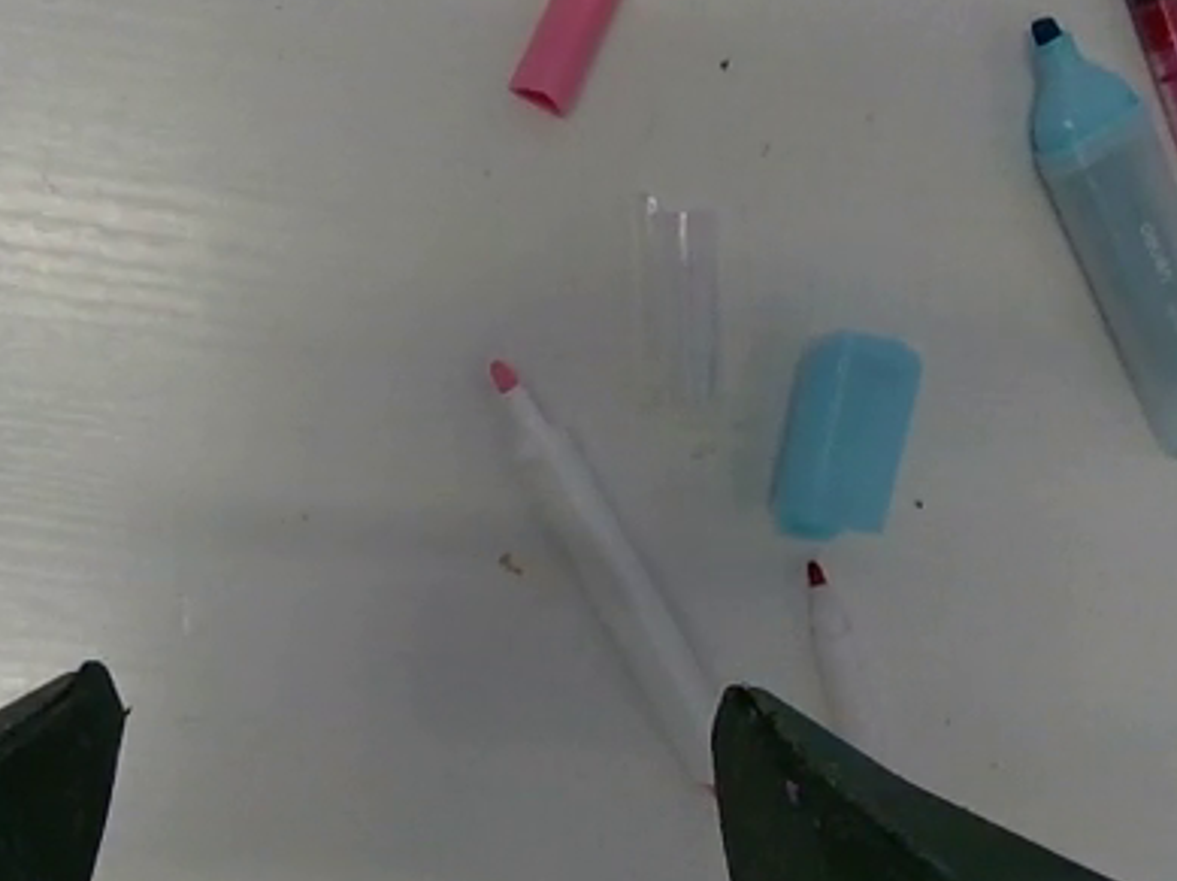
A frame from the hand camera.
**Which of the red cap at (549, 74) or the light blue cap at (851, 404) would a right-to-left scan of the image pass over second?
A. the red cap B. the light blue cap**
A

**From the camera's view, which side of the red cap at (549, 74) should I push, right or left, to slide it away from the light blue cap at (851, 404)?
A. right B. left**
A

